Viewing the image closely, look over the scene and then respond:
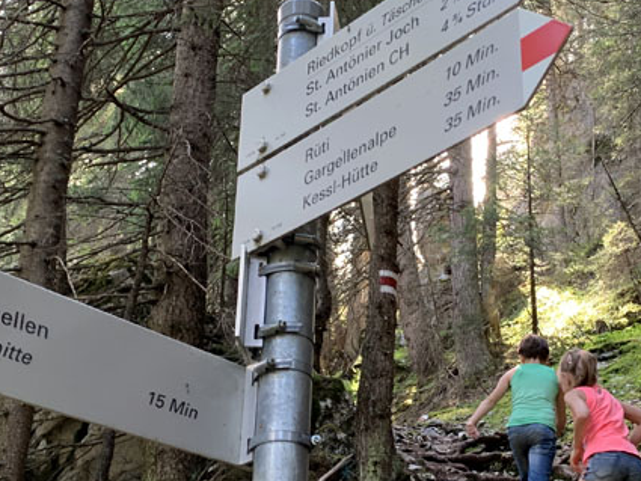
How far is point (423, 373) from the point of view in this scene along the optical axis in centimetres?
1935

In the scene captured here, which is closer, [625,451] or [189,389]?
[189,389]

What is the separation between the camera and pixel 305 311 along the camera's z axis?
239 centimetres

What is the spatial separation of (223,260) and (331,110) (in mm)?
5302

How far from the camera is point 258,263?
8.29 feet

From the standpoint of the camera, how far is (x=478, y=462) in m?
8.73

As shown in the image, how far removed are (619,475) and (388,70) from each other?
12.1 ft

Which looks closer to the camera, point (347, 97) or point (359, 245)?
point (347, 97)

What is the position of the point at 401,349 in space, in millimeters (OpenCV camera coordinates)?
(2595, 3429, 24718)

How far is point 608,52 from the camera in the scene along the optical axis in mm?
18741

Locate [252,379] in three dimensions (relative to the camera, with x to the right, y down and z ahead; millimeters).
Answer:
(-195, 411, 2366)

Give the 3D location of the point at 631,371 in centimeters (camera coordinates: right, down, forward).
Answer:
(498, 210, 1212)

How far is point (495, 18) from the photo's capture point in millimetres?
2256

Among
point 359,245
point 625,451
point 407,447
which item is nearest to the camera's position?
point 625,451

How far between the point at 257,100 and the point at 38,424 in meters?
6.70

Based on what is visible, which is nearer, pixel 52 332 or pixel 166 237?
pixel 52 332

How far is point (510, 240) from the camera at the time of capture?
59.1ft

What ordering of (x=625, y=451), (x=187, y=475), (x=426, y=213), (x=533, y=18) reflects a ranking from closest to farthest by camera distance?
(x=533, y=18) < (x=625, y=451) < (x=187, y=475) < (x=426, y=213)

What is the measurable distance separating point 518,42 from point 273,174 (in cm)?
89

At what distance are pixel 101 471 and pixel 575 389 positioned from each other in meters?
4.21

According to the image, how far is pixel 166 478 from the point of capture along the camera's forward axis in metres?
7.65

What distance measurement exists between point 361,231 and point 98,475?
23.0 feet

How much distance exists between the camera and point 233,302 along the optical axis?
30.0 feet
